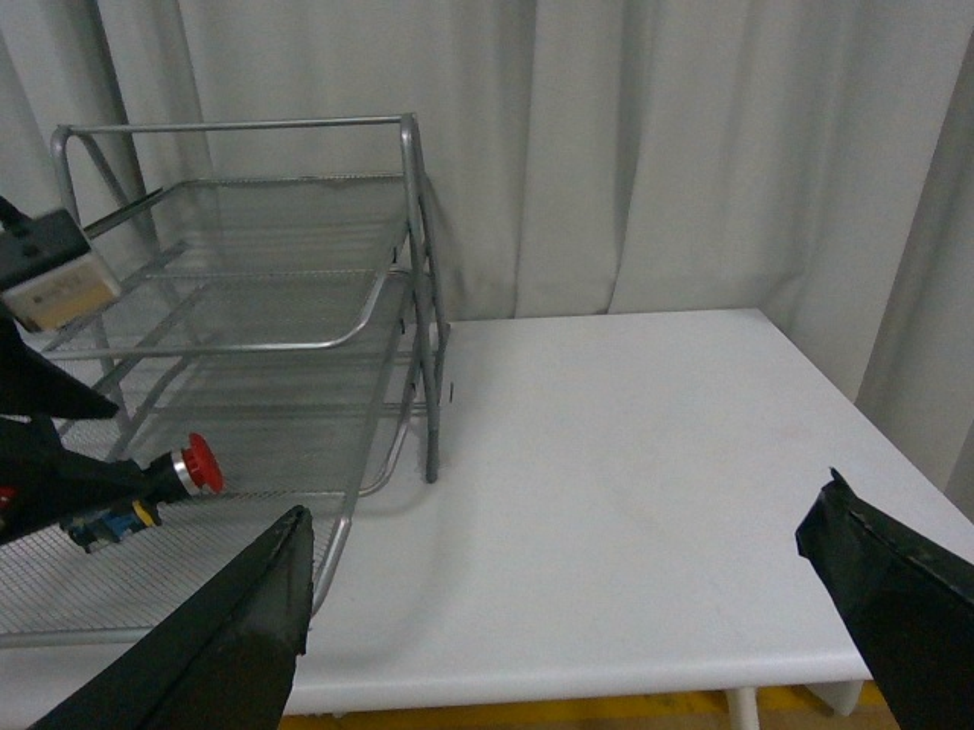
(1) How far is the rack seen at [410, 230] from the end effector fingertips?
Solution: 420 millimeters
